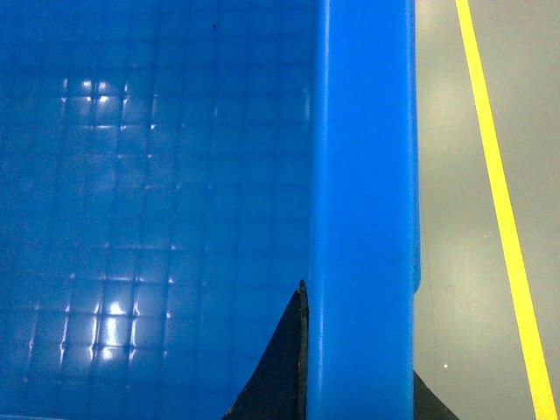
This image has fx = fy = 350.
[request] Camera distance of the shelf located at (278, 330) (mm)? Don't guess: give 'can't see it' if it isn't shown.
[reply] can't see it
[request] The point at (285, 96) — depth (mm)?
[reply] 229 millimeters.
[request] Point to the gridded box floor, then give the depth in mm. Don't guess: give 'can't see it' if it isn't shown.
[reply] (150, 220), 223 millimeters
